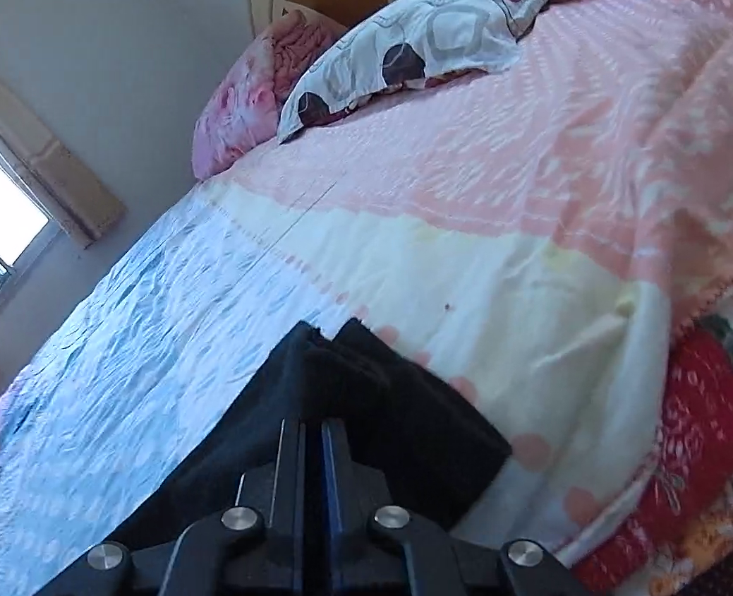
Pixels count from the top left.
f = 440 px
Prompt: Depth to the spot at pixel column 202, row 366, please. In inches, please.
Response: Approximately 14.5 in.

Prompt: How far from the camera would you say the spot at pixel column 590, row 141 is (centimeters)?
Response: Approximately 18.5 cm.

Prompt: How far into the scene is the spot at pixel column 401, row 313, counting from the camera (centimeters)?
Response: Approximately 20.4 cm.

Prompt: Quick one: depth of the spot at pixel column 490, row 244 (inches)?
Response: Approximately 7.3 in.

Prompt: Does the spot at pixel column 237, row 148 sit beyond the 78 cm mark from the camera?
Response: Yep.

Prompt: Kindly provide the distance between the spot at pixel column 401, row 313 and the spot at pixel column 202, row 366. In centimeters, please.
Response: Approximately 23.8 cm.

